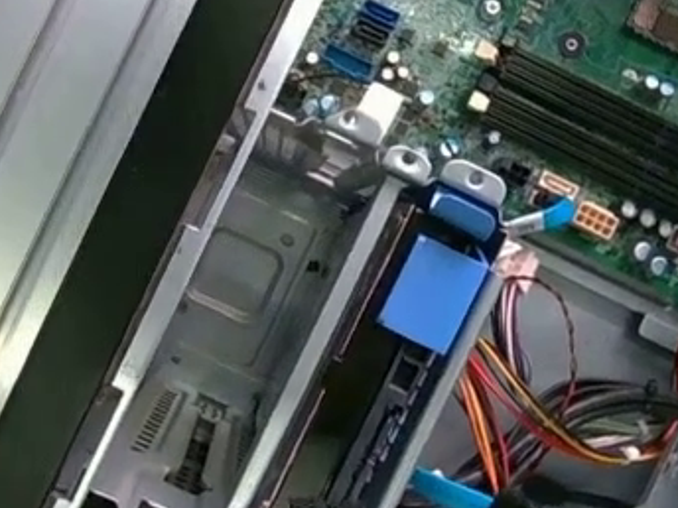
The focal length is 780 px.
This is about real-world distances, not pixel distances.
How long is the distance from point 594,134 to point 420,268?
17.8cm

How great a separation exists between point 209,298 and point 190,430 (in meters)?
0.08

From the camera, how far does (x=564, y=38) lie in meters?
0.35

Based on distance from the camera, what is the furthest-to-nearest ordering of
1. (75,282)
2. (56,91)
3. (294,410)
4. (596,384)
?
(56,91), (596,384), (294,410), (75,282)

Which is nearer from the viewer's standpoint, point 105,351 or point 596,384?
point 105,351

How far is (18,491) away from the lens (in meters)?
0.18

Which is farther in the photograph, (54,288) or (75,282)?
(54,288)

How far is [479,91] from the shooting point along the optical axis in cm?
32.9

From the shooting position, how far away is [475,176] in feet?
0.68

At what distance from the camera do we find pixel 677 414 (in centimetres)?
31.4

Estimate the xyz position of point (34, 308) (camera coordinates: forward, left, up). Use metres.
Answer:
(0.355, 0.142, -0.025)

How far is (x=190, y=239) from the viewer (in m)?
0.19

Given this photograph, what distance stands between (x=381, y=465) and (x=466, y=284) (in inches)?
2.17

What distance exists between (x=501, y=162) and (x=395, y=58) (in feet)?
0.21

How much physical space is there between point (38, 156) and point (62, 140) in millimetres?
13

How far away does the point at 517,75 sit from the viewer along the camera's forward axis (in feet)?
1.12

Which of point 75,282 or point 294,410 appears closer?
point 75,282

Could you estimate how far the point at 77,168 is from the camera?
35.2cm

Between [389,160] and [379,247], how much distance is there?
2.4 centimetres

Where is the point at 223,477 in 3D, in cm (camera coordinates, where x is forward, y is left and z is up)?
(25.9, 3.9, -7.4)

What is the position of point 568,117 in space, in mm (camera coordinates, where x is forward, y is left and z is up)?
(347, -100, 60)

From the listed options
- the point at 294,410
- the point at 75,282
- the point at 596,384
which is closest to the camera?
the point at 75,282

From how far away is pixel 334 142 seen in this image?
8.87 inches
